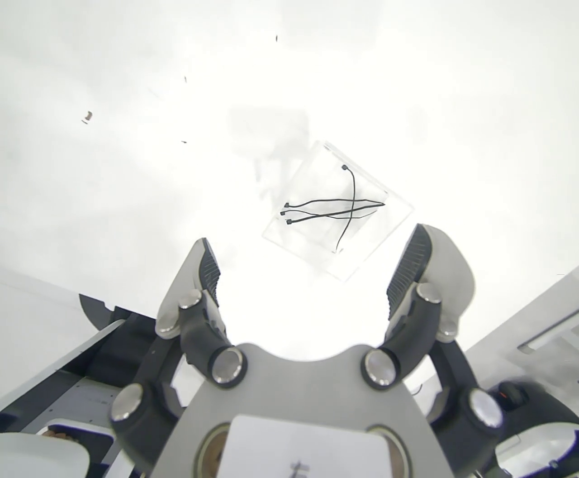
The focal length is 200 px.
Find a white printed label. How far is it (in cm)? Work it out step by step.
Position in the image: (260, 447)
Endpoints: (225, 446), (387, 446)
Span in the image = 387 - 225 = 162 px
Physical span: about 3.4 cm
Depth = focal length * physical span / span in the image = 200 * 3.4 / 162 = 4.2 cm
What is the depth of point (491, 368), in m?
1.373
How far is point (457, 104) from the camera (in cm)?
16.7
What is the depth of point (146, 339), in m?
0.579
